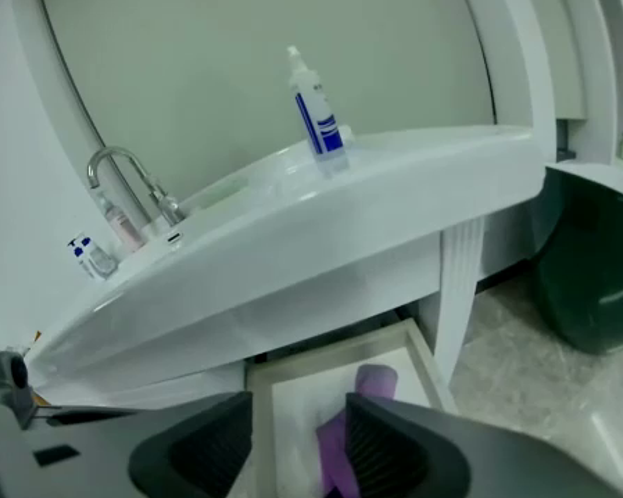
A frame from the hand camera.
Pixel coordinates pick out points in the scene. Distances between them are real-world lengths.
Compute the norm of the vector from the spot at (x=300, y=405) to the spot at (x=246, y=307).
about 20.7 cm

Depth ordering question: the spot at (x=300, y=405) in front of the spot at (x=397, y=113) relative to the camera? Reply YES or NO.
YES

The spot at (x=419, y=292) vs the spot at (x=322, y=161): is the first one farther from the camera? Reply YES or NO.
NO

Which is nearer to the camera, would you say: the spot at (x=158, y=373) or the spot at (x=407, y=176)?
the spot at (x=407, y=176)

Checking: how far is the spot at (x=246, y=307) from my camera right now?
about 17.0 cm

